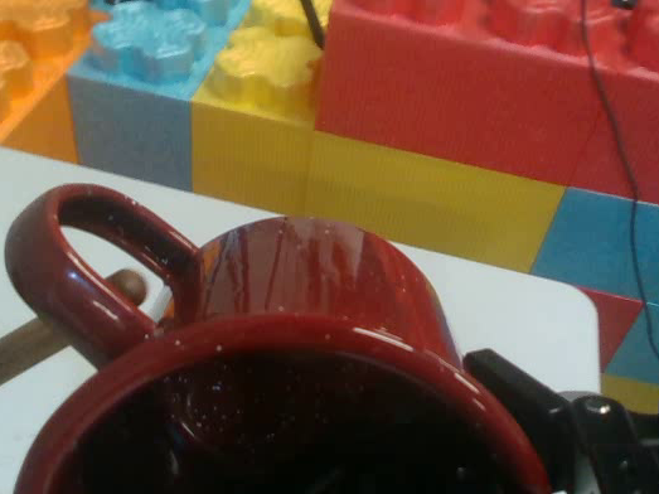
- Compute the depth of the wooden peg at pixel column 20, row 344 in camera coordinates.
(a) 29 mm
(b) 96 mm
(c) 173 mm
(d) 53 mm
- (c)
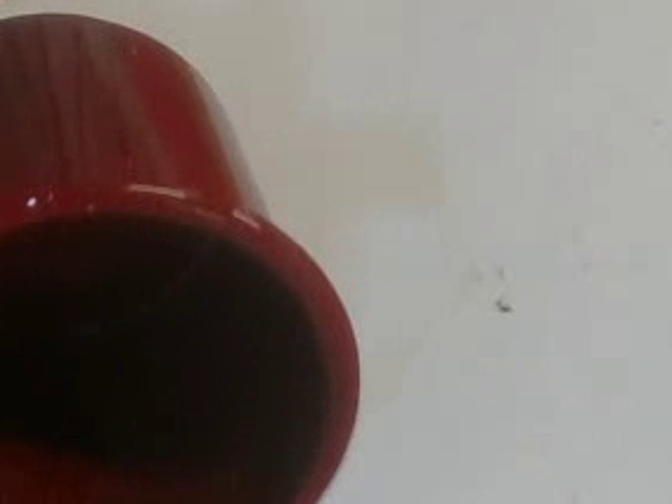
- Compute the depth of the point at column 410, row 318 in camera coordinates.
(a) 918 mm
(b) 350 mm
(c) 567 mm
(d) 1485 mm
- (c)
